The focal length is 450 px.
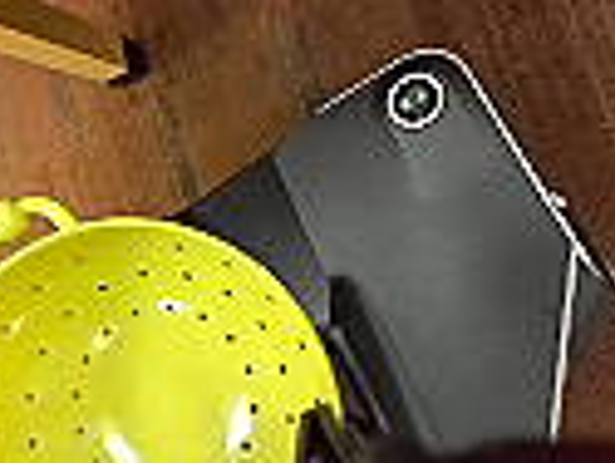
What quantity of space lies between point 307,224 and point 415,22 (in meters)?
0.413

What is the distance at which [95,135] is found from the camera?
1.007m

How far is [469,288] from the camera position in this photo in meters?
0.440

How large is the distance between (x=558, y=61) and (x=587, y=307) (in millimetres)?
398

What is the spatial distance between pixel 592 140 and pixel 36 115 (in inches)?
46.53

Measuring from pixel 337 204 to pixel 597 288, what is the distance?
0.814ft

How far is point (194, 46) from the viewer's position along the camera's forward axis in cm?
87.7

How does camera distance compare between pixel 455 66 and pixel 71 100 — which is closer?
pixel 455 66

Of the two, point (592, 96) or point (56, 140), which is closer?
point (592, 96)

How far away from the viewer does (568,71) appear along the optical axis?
0.646 m

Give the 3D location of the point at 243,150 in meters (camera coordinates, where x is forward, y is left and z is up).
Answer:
(0.858, 0.125, 0.158)

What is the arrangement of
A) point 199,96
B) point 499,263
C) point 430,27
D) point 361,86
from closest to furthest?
point 499,263 → point 361,86 → point 430,27 → point 199,96

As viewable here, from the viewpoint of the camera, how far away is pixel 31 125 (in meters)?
1.097

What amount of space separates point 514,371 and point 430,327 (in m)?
0.079

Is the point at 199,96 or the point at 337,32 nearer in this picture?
the point at 337,32

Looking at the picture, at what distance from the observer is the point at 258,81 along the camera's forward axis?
83.1 centimetres

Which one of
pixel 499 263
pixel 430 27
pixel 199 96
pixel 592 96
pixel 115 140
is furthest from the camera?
pixel 115 140

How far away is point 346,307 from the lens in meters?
0.477

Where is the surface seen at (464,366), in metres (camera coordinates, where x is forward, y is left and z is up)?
(0.441, -0.149, -0.130)

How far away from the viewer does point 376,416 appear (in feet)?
1.445

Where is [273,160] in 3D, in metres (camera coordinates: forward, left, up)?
(0.587, 0.046, 0.095)

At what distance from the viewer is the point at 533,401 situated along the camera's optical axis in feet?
1.365

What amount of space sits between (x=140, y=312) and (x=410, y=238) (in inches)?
13.97
